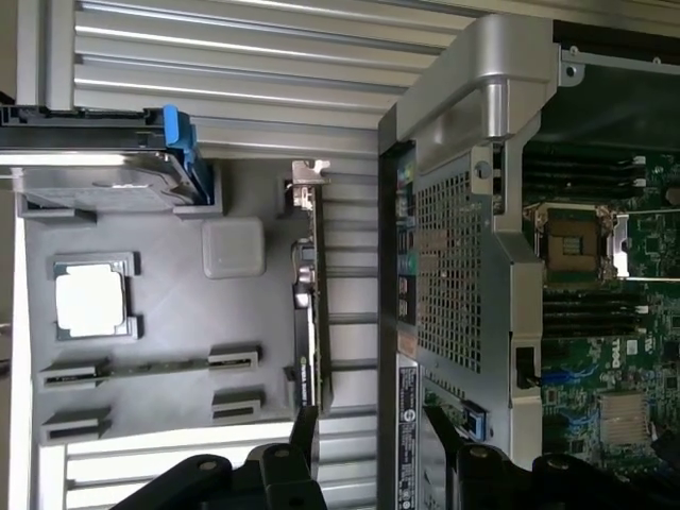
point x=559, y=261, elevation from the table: 0.9 inches.
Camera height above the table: 13.6 inches.
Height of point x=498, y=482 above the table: 10.4 inches.
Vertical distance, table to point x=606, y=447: 0.8 inches.
